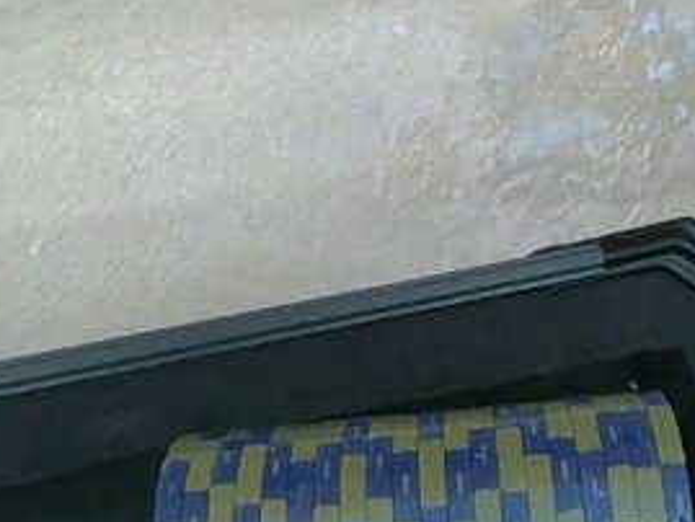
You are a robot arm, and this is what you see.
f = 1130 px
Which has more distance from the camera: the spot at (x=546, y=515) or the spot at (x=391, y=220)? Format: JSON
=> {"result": "spot at (x=391, y=220)"}
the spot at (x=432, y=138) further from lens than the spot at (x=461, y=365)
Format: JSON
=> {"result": true}
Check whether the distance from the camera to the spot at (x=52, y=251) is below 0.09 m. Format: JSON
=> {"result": false}
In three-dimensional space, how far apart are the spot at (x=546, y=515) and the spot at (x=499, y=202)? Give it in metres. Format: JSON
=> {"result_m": 0.104}
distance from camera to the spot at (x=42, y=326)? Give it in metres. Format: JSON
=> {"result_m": 0.209}
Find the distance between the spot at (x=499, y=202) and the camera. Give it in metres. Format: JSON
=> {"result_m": 0.220}
